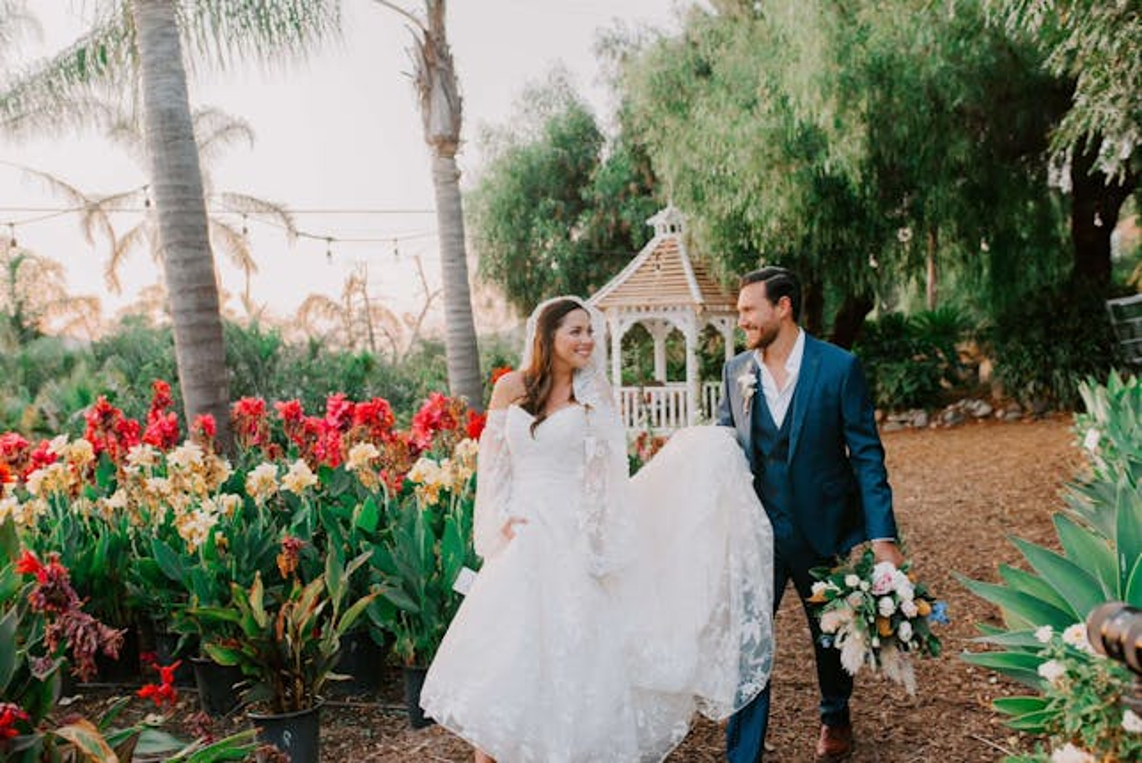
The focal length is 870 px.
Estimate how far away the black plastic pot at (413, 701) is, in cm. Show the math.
Edge pixels: (413, 666), (420, 729)
Real size ≈ 27.7 cm
Size in pixels = sqrt((420 - 413)^2 + (729 - 666)^2) = 63 px
Distance from the camera = focal length * real size / size in pixels = 870 * 27.7 / 63 = 382.5 cm
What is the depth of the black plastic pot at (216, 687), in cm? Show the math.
Edge pixels: (212, 660), (212, 717)
Real size ≈ 26.1 cm
Size in pixels = 717 - 660 = 57 px
Distance from the camera = focal length * real size / size in pixels = 870 * 26.1 / 57 = 398.4 cm
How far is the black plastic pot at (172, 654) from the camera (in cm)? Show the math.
Edge pixels: (174, 632), (179, 686)
Real size ≈ 27.0 cm
Size in pixels = sqrt((179 - 174)^2 + (686 - 632)^2) = 54 px
Distance from the camera = focal length * real size / size in pixels = 870 * 27.0 / 54 = 435.0 cm
